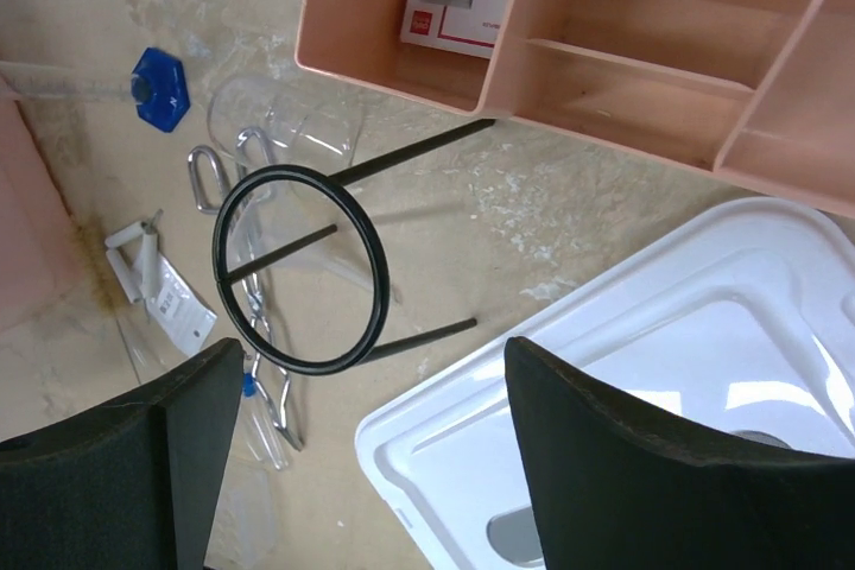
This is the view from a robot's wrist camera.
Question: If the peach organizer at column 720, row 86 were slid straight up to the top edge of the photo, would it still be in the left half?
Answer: no

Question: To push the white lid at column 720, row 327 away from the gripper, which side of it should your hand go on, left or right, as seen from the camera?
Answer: left

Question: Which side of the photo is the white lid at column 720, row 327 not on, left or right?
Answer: left

